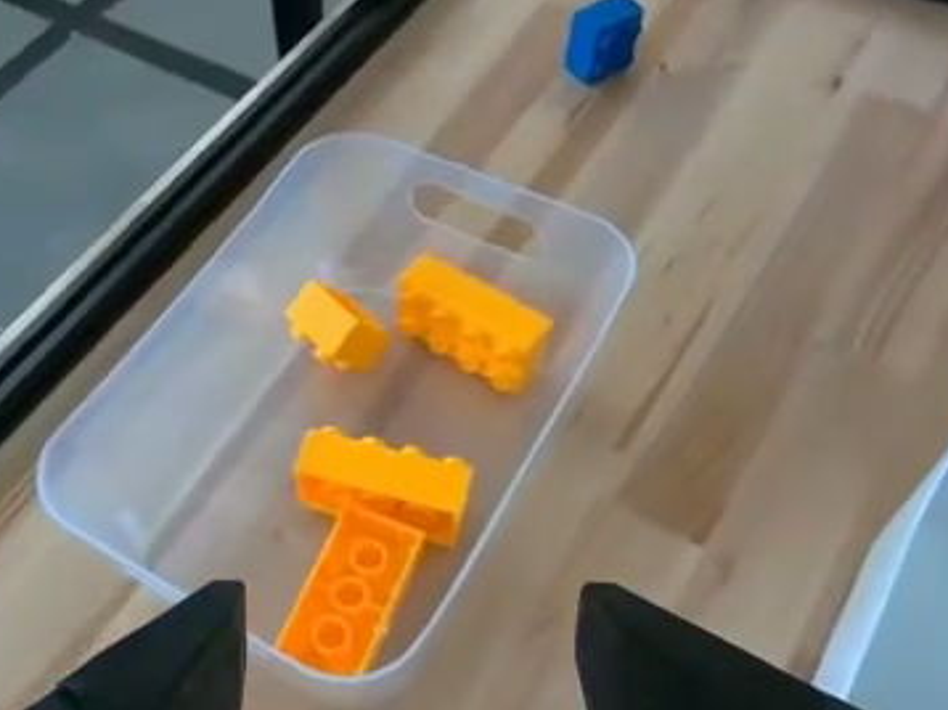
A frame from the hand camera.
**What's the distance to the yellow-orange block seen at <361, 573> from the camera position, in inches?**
About 12.4 in.

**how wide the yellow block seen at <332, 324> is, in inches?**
About 1.1 in.

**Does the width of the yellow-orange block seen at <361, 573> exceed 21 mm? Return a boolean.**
True

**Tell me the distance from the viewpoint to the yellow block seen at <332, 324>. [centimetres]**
About 35.9 cm.

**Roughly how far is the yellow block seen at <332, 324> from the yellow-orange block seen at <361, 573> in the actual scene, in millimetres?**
About 109 mm.

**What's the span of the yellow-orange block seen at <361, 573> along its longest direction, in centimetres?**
About 6.1 cm.

